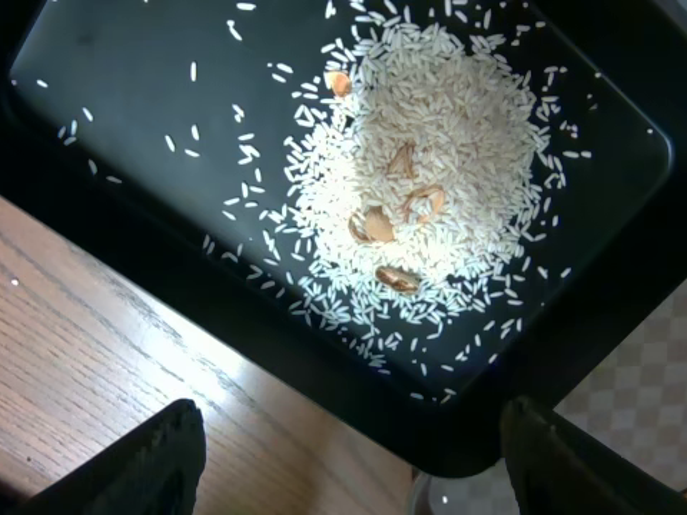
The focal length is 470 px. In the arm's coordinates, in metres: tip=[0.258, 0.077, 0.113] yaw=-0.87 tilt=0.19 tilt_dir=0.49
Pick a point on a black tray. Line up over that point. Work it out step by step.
Black tray: at (666, 192)
Where the gripper would land: (337, 261)
Offset right in the picture ≈ 0.145 m
Offset up in the picture ≈ 0.034 m
Picture right, in the arm's axes = (cos(yaw), sin(yaw)) = (cos(-0.87), sin(-0.87)) = (0.645, -0.764)
Picture up, in the arm's axes = (-sin(yaw), cos(yaw)) = (0.764, 0.645)
Move = offset right · picture right + offset up · picture up = 0.145 · (0.645, -0.764) + 0.034 · (0.764, 0.645) = (0.120, -0.089) m
New position = tip + move = (0.258, 0.077) + (0.120, -0.089) = (0.378, -0.012) m
Distance to move = √(0.120² + (-0.089)²) = 0.149 m
Lined up before the move (within 0.02 m)? 0.149 ≥ 0.02, so no
